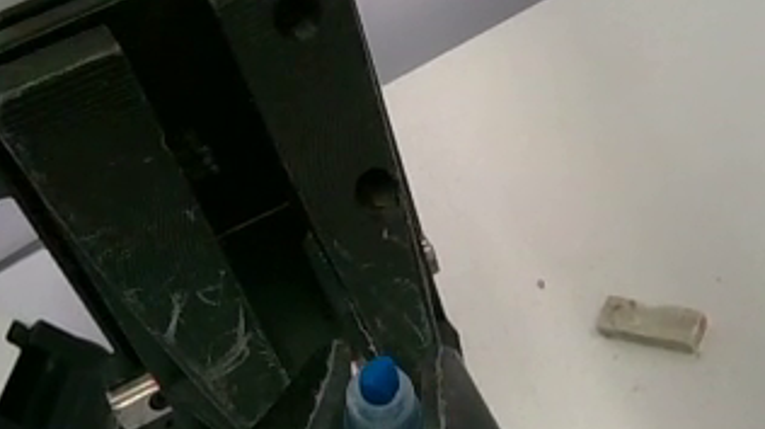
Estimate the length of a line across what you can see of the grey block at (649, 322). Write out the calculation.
Real size ~ 5.8 cm
Endpoints: (598, 312), (704, 334)
Size in pixels = sqrt((704 - 598)**2 + (334 - 312)**2) = 108 px
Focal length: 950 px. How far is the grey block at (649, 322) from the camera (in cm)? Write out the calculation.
Depth = focal length * real size / size in pixels = 950 * 5.8 / 108 = 51.0 cm
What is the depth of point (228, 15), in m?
0.147
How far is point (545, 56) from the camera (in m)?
0.678
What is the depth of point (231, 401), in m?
0.160
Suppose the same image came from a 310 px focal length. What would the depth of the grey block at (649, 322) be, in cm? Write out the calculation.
Depth = focal length * real size / size in pixels = 310 * 5.8 / 108 = 16.6 cm
